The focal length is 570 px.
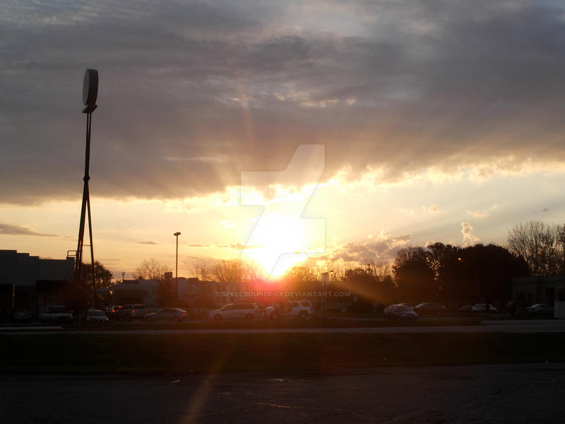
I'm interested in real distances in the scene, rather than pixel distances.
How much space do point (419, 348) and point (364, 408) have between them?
41.3 feet

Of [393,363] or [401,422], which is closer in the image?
[401,422]

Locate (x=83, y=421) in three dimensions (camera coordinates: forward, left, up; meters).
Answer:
(10.06, 3.51, -3.70)

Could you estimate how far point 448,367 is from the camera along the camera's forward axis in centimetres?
1858

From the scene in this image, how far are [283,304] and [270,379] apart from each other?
44021mm

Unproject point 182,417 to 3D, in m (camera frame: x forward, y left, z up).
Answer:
(10.25, 1.80, -3.70)

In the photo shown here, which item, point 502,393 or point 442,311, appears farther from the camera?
point 442,311

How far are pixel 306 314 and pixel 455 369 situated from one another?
37018 mm

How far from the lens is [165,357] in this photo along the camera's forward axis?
2061cm

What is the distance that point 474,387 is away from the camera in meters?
13.7

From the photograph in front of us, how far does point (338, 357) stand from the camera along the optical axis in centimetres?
2102

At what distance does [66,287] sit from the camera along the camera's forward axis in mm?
51062

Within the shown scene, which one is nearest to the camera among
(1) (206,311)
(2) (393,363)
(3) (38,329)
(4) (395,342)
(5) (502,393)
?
(5) (502,393)

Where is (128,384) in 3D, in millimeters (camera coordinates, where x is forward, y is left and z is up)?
(14555, 3924, -4411)

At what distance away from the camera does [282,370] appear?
17375 mm

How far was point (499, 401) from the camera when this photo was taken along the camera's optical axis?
11.8 meters

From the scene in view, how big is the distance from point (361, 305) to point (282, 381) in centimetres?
6330

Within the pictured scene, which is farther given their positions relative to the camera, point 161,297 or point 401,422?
point 161,297

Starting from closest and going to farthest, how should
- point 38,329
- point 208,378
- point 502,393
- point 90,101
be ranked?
point 502,393
point 208,378
point 38,329
point 90,101

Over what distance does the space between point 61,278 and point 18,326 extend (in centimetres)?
2804

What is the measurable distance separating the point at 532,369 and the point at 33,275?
63.9m

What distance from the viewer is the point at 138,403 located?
11.8m

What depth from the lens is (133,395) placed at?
41.9 feet
